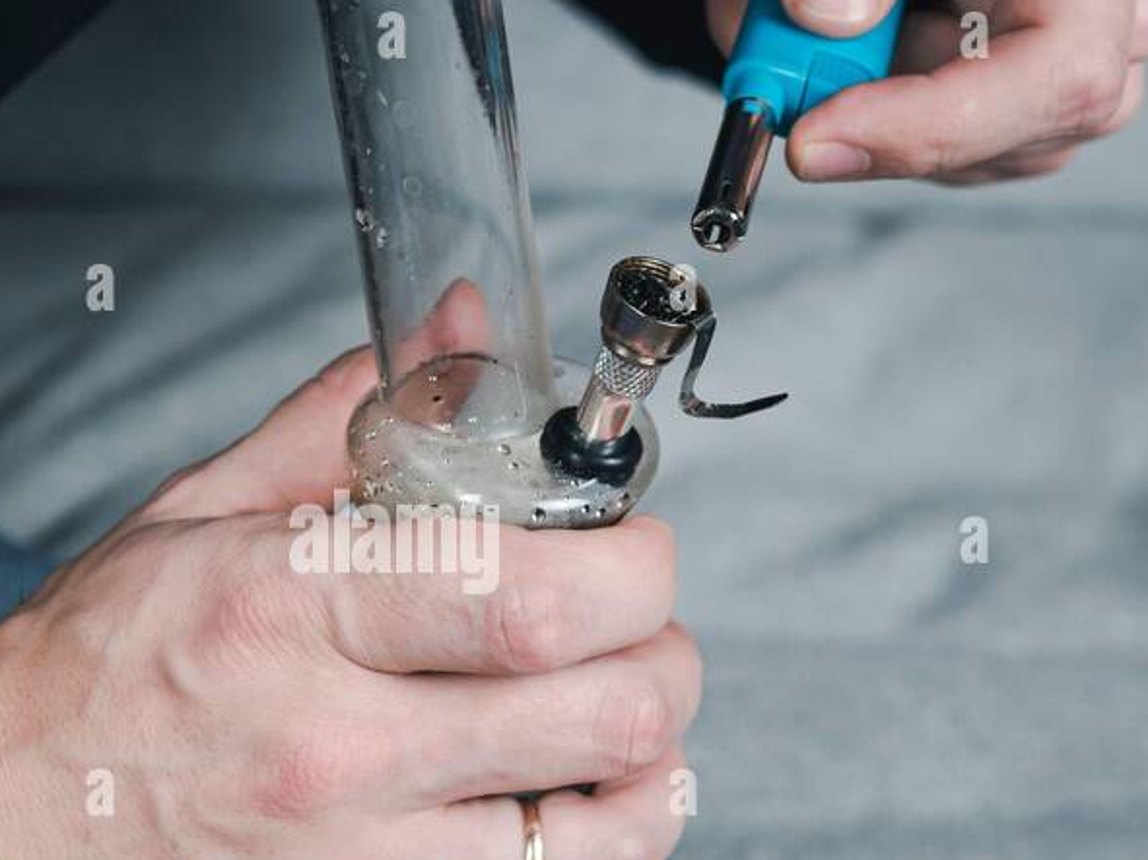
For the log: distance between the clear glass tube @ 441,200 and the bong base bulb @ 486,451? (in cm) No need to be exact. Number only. 6
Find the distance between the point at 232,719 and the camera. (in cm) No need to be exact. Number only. 79
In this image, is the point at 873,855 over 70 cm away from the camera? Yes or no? Yes.
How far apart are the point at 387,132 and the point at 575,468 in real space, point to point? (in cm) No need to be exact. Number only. 9
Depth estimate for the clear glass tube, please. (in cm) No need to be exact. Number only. 81
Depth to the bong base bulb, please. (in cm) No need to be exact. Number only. 79
